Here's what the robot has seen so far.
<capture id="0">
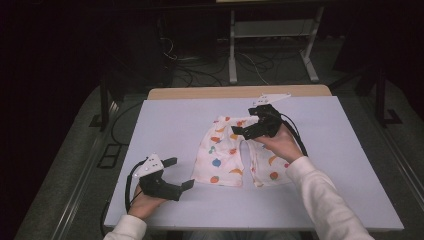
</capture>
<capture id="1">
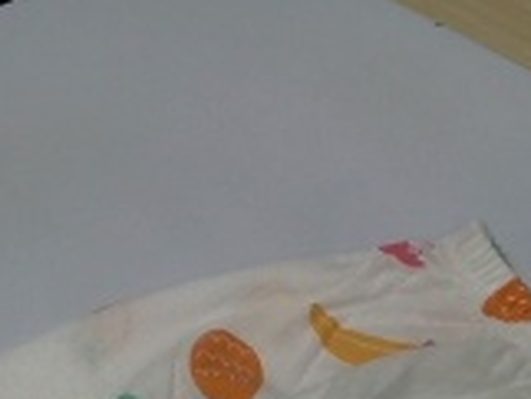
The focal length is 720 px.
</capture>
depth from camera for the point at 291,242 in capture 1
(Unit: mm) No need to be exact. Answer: about 288 mm
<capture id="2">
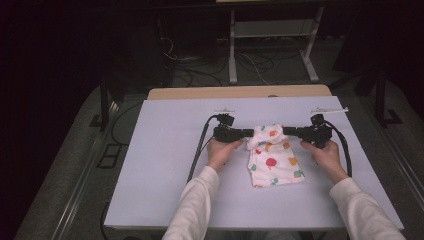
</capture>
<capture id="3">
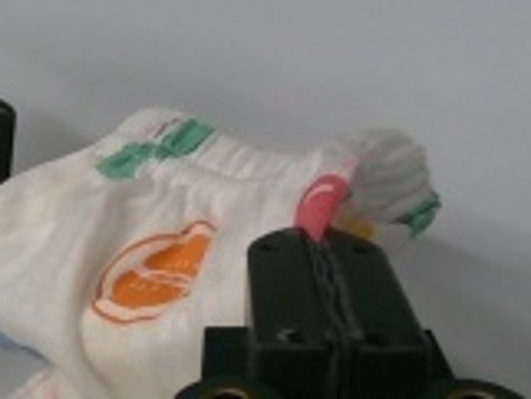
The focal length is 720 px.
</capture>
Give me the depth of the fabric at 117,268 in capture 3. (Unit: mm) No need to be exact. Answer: about 130 mm
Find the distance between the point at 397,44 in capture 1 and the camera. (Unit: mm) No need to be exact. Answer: about 382 mm
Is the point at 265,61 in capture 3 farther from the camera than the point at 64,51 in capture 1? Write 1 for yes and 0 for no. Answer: 0
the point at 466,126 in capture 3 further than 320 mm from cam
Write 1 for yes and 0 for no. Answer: 0
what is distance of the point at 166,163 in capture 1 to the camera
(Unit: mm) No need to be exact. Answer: about 329 mm
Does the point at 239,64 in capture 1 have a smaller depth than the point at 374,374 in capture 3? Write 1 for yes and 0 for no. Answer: 0
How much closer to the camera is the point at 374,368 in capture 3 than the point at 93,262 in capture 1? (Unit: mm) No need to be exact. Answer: 215 mm
